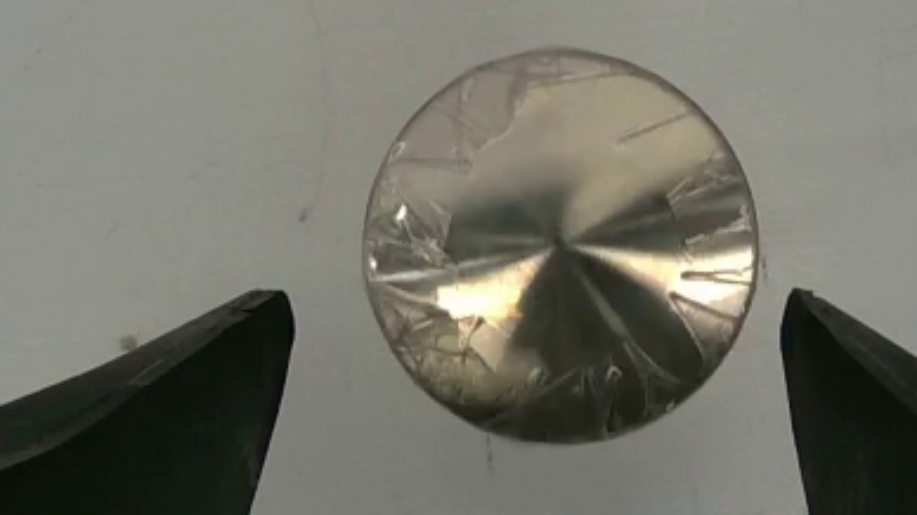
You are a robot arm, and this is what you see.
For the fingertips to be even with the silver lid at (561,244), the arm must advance 1.4 cm.
